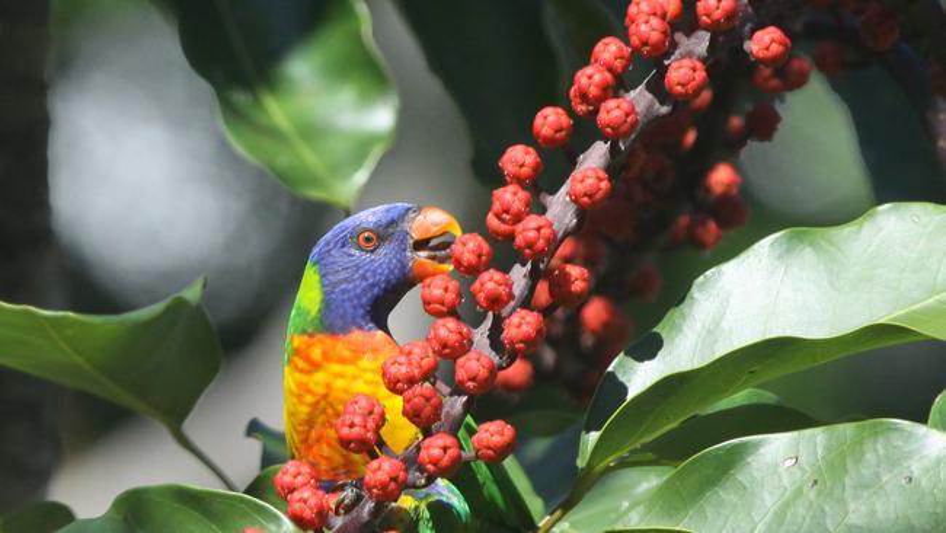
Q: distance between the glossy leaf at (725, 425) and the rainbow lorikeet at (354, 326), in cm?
About 20.8 cm.
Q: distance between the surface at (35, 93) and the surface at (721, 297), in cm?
About 34.8 cm.
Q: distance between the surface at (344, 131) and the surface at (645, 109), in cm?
About 20.7 cm.
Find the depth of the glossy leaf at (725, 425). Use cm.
About 92.3 cm.
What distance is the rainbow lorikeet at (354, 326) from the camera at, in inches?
About 41.5 in.
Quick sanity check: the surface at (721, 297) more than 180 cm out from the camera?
No.
